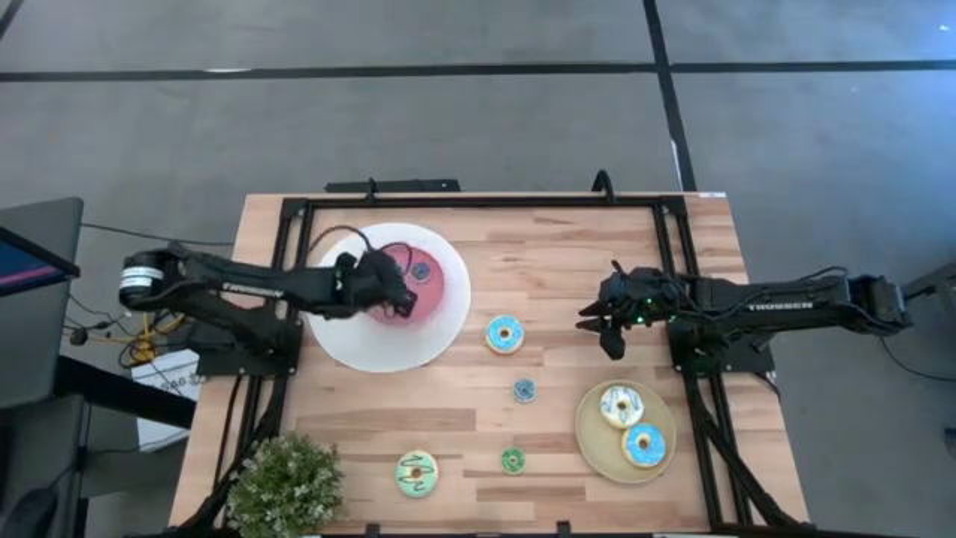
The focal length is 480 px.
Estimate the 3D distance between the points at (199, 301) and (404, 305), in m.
0.35
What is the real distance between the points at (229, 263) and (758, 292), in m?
0.84
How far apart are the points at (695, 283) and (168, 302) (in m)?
0.84
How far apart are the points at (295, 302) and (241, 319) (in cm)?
14.9
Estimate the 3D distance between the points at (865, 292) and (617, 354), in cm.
39.8
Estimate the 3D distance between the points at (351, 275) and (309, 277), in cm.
7.5
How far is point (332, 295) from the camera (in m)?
0.80
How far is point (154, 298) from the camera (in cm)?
66.8
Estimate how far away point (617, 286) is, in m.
0.89
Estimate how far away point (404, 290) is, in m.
0.94
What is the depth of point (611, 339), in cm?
87.1
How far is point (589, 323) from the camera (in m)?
0.95
